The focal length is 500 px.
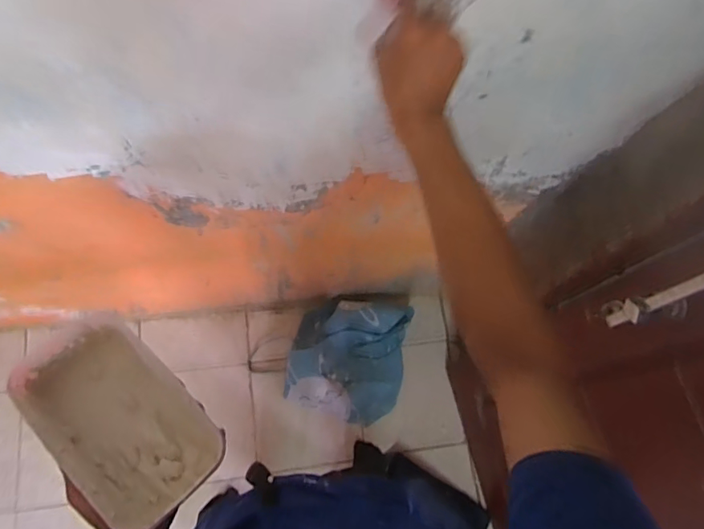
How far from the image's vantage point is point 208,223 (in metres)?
0.918

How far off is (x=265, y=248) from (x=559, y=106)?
65.5cm

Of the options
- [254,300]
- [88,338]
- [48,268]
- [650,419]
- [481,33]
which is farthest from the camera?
[254,300]

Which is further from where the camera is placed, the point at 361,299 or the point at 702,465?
the point at 361,299

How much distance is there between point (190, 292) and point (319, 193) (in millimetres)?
568

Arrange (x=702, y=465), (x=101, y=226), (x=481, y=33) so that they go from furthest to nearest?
(x=101, y=226) → (x=702, y=465) → (x=481, y=33)

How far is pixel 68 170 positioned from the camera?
0.698m

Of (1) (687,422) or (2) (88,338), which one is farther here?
(1) (687,422)

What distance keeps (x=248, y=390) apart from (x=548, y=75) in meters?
1.157

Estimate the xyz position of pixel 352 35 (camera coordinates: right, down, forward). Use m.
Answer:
(0.000, -0.234, 0.516)

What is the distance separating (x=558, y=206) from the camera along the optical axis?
1.067 meters

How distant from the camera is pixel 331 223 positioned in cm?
101.5

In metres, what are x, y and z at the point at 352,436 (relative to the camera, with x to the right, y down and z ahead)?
(0.001, 0.497, 1.458)

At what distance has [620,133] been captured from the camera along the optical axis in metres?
0.825

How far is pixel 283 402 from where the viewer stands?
1.456 metres

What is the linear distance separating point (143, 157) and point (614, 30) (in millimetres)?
617

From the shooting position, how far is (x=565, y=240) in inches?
41.84

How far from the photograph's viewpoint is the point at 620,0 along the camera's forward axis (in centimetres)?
55.2

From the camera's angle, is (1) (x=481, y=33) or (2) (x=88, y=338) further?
(1) (x=481, y=33)

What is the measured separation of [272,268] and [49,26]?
2.776ft

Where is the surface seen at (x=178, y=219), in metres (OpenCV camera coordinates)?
(-0.307, -0.080, 0.886)

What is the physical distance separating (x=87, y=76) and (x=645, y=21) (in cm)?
62.9

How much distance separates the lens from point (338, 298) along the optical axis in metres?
1.534
